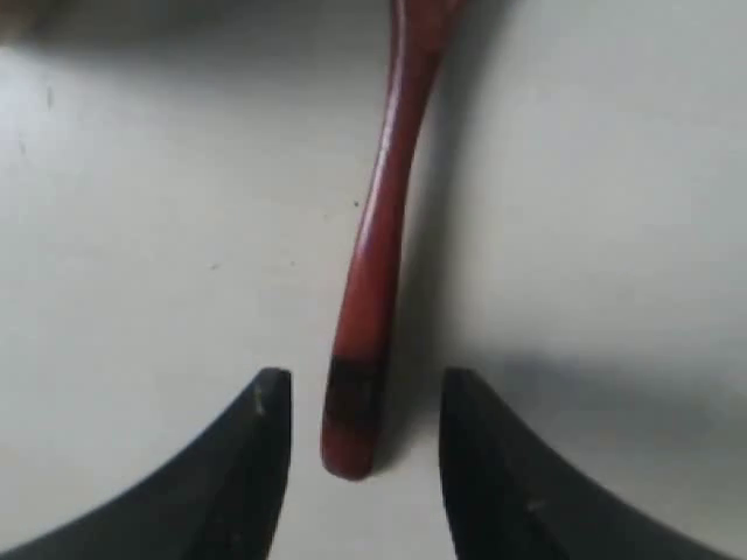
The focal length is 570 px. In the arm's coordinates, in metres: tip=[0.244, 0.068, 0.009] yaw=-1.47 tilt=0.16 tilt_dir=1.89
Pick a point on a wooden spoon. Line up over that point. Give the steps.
Wooden spoon: at (421, 22)
Going straight down, the gripper lands at: (376, 376)
Offset right in the picture ≈ 0.006 m
Offset up in the picture ≈ 0.075 m
Picture right, in the arm's axes = (cos(yaw), sin(yaw)) = (cos(-1.47), sin(-1.47)) = (0.101, -0.995)
Picture up, in the arm's axes = (-sin(yaw), cos(yaw)) = (0.995, 0.101)
Move = offset right · picture right + offset up · picture up = 0.006 · (0.101, -0.995) + 0.075 · (0.995, 0.101) = (0.075, 0.002) m
Target = tip + move = (0.244, 0.068) + (0.075, 0.002) = (0.319, 0.070) m
Distance to move = √(0.075² + 0.002²) = 0.075 m
Lined up to begin with (within 0.02 m)? 0.075 ≥ 0.02, so no
